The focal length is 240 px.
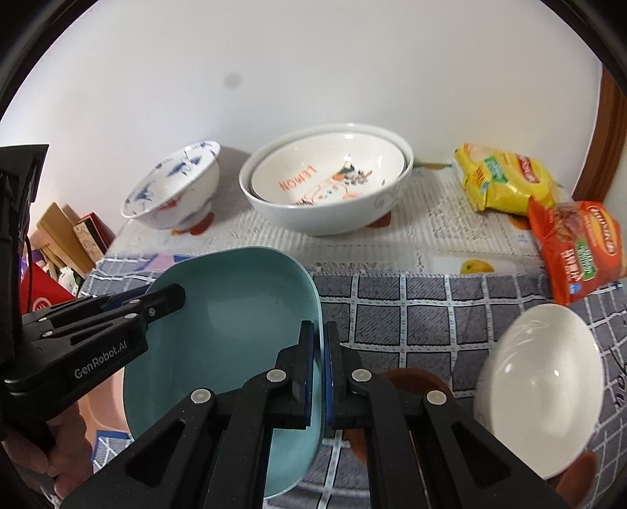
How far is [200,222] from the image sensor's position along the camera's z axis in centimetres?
32.6

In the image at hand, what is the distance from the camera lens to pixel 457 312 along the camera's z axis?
0.176 m

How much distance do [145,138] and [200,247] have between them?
0.944 ft

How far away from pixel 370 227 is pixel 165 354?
0.229 metres

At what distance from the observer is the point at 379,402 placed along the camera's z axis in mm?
61

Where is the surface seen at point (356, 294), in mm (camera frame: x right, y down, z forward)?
(33, 23, 204)

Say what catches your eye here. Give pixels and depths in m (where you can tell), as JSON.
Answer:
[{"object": "checked cloth", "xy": [412, 317], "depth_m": 0.183}, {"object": "teal plate", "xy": [235, 313], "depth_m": 0.143}, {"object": "white bowl", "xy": [537, 388]}]

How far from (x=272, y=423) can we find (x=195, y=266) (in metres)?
0.121

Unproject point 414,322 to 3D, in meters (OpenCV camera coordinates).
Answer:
(0.077, 0.044, 0.181)

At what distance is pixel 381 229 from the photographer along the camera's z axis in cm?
25.5

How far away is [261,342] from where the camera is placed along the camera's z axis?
0.438ft

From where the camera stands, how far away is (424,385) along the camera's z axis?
13.0cm

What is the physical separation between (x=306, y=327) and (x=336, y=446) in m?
0.106

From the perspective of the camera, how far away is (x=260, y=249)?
138 mm

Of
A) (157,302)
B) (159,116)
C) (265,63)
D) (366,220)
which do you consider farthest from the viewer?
(159,116)

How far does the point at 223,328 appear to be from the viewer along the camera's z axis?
0.140m

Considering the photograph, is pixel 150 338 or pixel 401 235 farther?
pixel 401 235

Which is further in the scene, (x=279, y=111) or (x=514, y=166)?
(x=279, y=111)
